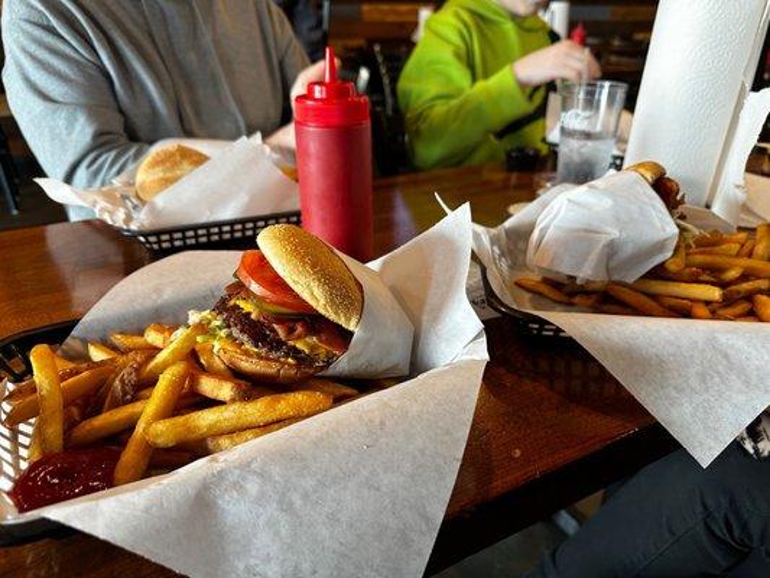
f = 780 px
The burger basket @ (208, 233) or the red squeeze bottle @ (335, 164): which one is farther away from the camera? burger basket
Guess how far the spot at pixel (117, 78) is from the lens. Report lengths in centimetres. 93.8
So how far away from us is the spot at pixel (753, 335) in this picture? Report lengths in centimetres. 52.5
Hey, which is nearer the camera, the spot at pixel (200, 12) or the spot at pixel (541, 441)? spot at pixel (541, 441)
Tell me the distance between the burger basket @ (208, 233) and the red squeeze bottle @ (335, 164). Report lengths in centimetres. 18.3
